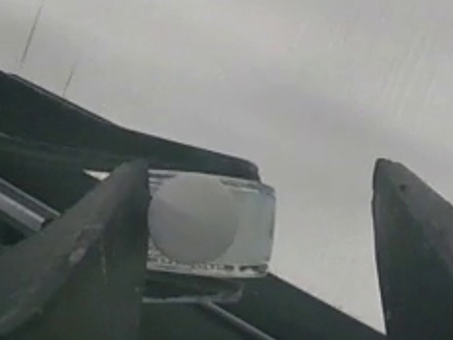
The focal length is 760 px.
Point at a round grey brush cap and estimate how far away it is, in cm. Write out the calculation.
Location: (194, 213)
Endpoints: (193, 174), (193, 262)
Span in pixels = 262 - 174 = 88 px
True span ≈ 1.8 cm
Distance = focal length × true span / span in pixels = 760 × 1.8 / 88 = 15.5 cm
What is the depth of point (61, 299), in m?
0.085
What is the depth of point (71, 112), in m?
0.163
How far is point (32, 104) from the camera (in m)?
0.158
